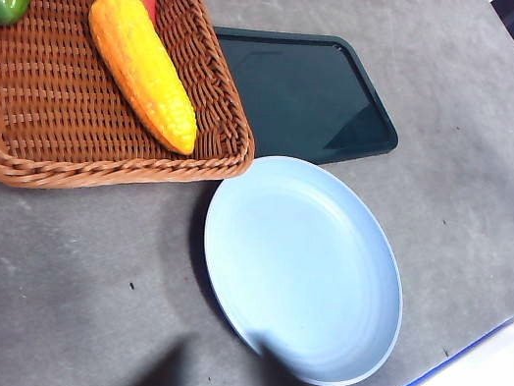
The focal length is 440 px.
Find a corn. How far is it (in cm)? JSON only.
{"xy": [143, 72], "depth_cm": 33.1}
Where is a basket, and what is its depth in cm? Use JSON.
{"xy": [98, 170], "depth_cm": 26.8}
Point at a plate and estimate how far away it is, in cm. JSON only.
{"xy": [300, 268], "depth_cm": 39.9}
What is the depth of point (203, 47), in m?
0.365
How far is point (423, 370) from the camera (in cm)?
42.2
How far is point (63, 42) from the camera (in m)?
0.359
